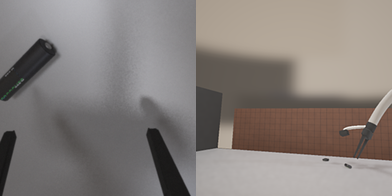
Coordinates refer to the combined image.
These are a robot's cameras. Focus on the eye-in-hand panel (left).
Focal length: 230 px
Need to know: does aligning with the battery require a leftward move of the jaws? Write 1 for yes and 0 for no.
1
